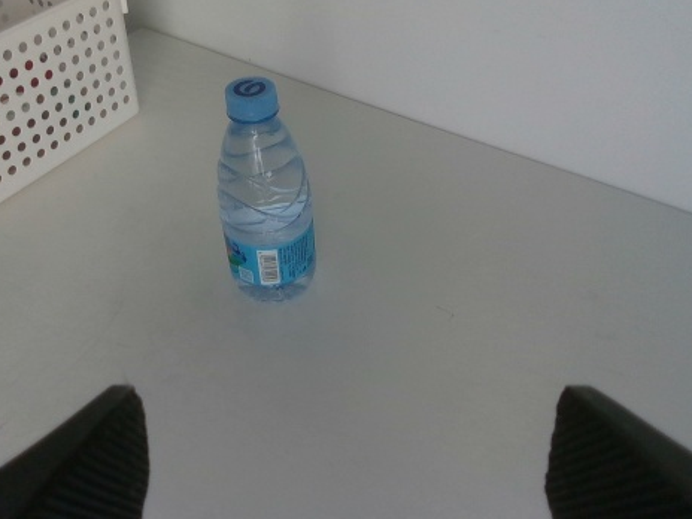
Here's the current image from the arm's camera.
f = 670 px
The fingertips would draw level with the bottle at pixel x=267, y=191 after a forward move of 32 centimetres.
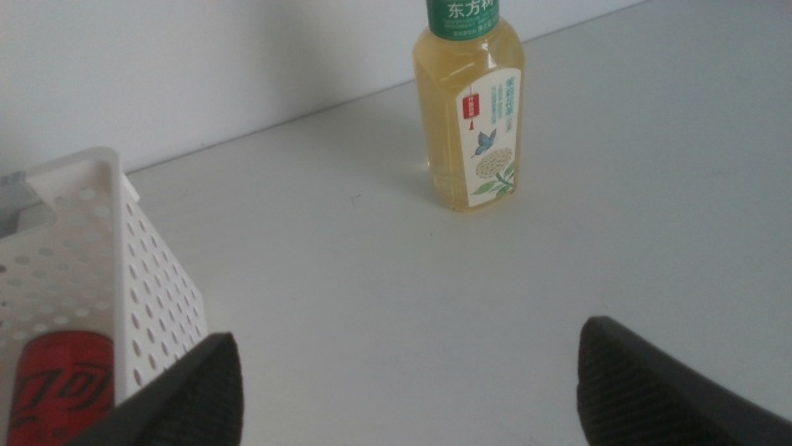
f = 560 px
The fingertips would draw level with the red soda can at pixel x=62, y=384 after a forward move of 17 centimetres.
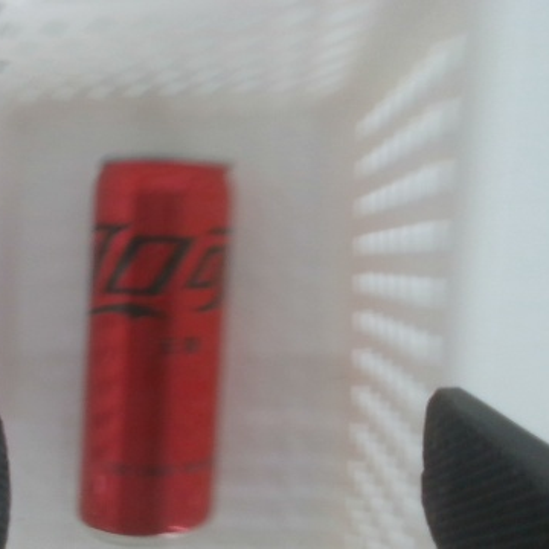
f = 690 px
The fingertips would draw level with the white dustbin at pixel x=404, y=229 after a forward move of 12 centimetres.
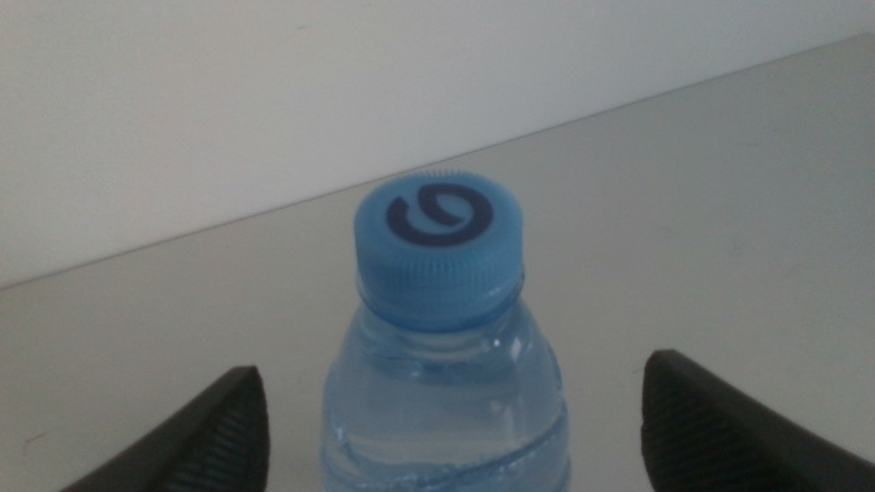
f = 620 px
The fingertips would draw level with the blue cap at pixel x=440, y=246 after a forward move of 23 centimetres.
